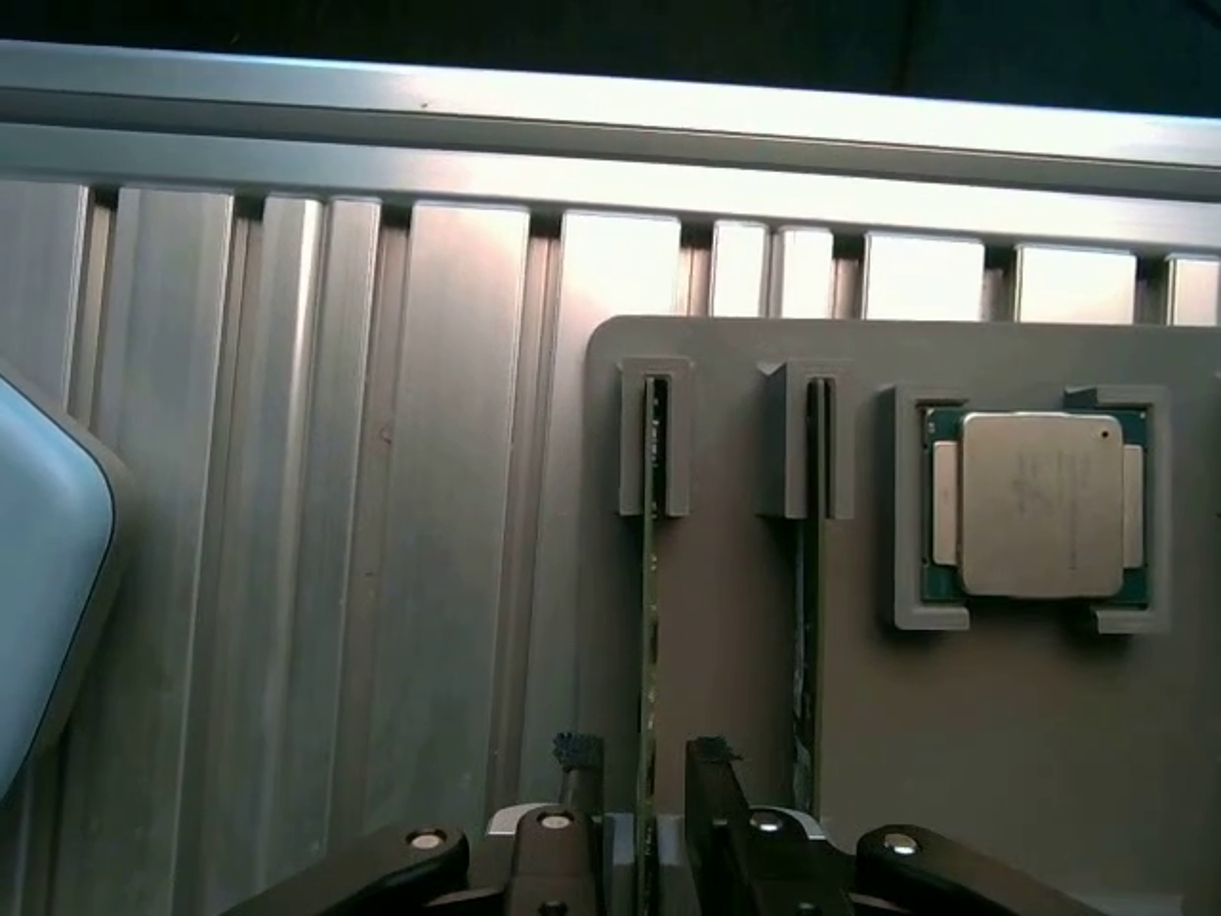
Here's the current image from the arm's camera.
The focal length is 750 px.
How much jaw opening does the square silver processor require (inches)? 1.5 in
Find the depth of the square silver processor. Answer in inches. 6.7 in
